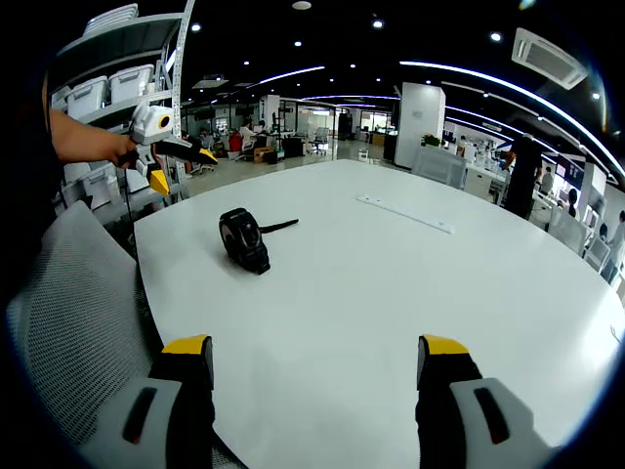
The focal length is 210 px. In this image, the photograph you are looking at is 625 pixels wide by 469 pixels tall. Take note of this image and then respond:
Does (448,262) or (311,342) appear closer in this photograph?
(311,342)

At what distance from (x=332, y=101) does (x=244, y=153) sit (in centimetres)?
327.6

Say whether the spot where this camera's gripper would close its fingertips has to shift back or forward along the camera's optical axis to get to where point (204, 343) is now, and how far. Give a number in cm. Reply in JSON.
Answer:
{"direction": "back", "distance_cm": 3.4}

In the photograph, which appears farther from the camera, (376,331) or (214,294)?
(214,294)

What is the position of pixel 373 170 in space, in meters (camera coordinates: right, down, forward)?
(0.294, -0.361, 0.974)

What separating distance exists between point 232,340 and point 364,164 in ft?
3.649

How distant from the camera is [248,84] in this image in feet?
14.728

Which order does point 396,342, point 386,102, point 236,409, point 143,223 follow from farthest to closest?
point 386,102 → point 143,223 → point 396,342 → point 236,409

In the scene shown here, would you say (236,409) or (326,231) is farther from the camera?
(326,231)

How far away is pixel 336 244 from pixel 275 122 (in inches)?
234.09

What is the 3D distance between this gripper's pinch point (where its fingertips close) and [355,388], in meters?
0.100

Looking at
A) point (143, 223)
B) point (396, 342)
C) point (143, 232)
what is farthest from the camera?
point (143, 223)

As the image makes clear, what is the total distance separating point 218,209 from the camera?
0.520 m

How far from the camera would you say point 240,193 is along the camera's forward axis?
623 millimetres

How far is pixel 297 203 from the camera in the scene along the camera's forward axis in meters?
0.548

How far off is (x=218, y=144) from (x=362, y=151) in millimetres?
4112

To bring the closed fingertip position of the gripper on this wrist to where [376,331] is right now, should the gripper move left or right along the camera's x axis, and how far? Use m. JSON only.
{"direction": "right", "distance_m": 0.069}

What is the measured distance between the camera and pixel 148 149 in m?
0.242

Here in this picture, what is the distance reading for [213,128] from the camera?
507.5cm

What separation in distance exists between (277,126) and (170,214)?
4.895 metres

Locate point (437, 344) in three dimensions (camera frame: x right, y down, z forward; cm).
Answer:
(6.2, 5.2, 8.2)

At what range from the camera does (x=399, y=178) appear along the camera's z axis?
87.1 cm

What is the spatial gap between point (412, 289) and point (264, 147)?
197.05 inches

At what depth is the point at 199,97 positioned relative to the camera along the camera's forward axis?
4512 mm

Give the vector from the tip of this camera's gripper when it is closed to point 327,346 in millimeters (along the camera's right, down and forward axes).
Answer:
(9, 55, 84)

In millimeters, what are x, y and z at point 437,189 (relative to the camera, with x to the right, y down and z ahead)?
(547, -236, 785)

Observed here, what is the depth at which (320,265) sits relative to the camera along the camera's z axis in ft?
1.092
